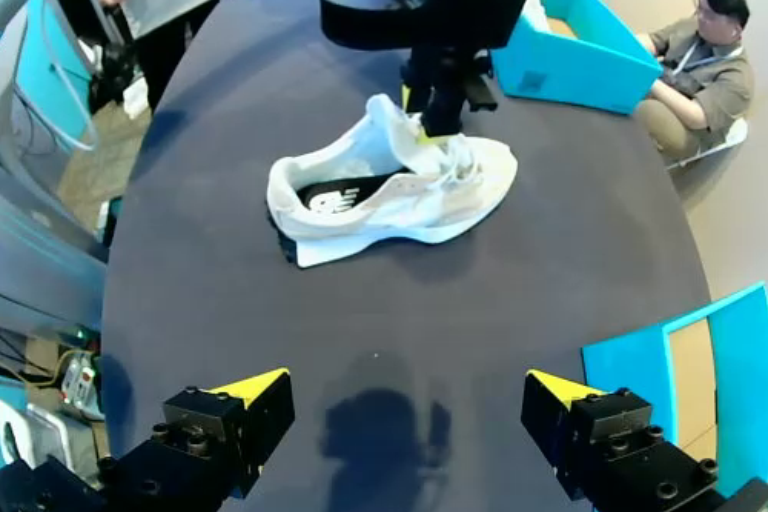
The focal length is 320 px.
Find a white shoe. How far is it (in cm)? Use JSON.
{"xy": [450, 180], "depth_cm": 31.3}
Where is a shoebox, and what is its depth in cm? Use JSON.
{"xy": [582, 60], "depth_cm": 39.2}
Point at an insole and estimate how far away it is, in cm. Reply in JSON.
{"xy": [334, 196], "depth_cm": 33.9}
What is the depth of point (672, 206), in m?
0.444
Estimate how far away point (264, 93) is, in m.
0.446
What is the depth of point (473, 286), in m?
0.363
